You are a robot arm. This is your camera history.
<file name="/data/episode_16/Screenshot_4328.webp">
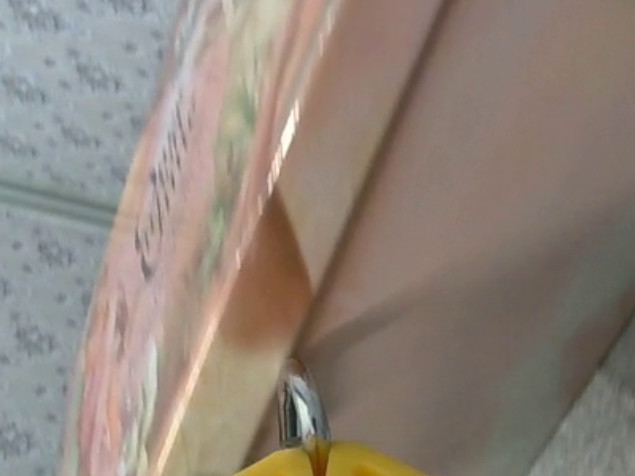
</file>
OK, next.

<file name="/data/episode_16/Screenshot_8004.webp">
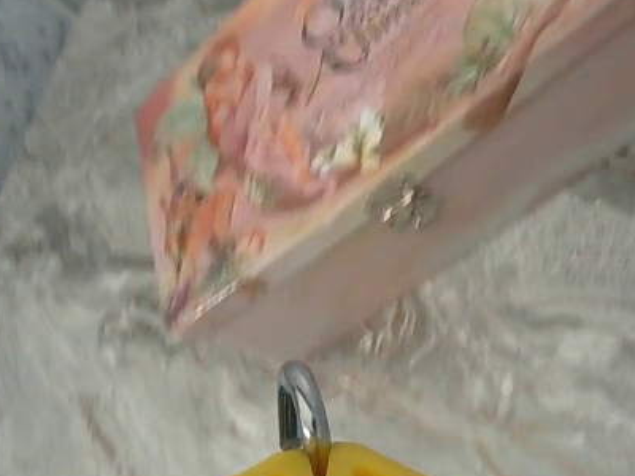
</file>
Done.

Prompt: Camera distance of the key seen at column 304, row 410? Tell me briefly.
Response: Its depth is about 9.3 cm.

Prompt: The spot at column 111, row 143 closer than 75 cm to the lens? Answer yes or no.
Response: yes

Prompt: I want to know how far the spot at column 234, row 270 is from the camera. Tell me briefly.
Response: About 27.4 cm.

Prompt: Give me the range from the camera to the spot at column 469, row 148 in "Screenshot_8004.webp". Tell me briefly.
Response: Roughly 24.3 cm.

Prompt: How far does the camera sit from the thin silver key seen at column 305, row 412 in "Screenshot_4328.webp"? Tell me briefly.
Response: About 9.2 cm.

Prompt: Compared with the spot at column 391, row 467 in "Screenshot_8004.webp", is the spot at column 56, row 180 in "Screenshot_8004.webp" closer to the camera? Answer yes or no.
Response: no

